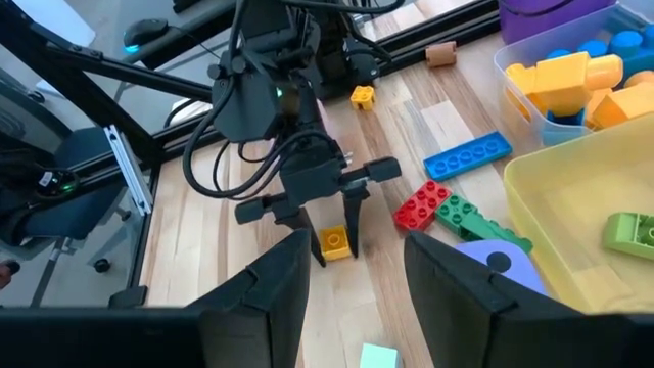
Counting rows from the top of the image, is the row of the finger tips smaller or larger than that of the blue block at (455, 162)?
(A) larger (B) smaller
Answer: (A) larger
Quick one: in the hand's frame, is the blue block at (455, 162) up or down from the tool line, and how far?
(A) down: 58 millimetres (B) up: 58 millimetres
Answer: (A) down: 58 millimetres
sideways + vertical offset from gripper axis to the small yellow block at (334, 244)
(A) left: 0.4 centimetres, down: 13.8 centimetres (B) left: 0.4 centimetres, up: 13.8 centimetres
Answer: (A) left: 0.4 centimetres, down: 13.8 centimetres
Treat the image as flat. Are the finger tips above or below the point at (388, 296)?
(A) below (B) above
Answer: (B) above
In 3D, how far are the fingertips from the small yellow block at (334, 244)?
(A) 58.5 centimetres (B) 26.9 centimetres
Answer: (B) 26.9 centimetres
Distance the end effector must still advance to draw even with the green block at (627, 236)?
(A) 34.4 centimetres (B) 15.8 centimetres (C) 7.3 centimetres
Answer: (B) 15.8 centimetres
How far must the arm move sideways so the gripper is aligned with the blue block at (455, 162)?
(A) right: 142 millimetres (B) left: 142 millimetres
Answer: (A) right: 142 millimetres
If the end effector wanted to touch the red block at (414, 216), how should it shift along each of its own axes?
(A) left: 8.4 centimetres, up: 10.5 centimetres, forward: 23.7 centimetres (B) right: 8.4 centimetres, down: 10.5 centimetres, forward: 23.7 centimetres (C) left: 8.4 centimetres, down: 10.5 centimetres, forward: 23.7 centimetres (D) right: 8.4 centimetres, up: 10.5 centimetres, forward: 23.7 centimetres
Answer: (B) right: 8.4 centimetres, down: 10.5 centimetres, forward: 23.7 centimetres
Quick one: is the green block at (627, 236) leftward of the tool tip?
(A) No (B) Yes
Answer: (A) No
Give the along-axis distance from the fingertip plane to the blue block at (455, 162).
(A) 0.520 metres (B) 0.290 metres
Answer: (B) 0.290 metres
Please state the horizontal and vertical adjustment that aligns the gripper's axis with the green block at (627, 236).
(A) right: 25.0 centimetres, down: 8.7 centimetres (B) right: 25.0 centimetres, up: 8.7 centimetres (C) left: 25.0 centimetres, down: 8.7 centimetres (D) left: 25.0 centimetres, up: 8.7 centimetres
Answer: (A) right: 25.0 centimetres, down: 8.7 centimetres
